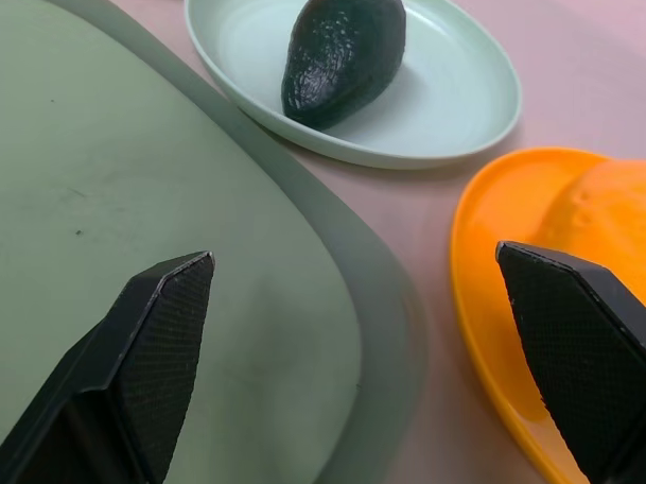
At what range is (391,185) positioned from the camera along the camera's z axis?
19.3cm

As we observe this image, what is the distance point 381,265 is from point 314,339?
0.043 meters

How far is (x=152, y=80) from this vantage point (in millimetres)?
195

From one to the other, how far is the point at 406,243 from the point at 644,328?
115 mm

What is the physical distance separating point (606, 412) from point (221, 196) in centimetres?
13.8

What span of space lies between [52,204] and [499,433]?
171mm

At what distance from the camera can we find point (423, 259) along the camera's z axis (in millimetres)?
174

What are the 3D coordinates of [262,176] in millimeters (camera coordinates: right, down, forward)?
(-26, -28, 176)

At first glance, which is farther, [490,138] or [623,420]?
[490,138]

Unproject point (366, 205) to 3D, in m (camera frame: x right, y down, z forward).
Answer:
(0.019, -0.016, 0.183)

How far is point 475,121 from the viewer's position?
23.6cm

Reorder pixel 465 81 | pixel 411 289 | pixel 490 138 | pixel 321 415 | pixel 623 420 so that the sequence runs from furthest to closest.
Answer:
pixel 465 81
pixel 490 138
pixel 411 289
pixel 321 415
pixel 623 420

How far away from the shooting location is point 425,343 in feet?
0.494

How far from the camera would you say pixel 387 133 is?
8.32 inches

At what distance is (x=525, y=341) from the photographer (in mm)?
91

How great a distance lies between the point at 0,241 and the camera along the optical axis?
13.3 centimetres

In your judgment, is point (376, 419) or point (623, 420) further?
point (376, 419)

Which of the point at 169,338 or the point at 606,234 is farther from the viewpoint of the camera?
the point at 606,234

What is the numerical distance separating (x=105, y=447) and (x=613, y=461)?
0.253ft

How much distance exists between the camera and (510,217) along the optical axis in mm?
191

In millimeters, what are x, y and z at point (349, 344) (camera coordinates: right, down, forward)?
(9, 35, 143)

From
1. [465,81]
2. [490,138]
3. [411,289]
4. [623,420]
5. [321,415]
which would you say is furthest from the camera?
[465,81]
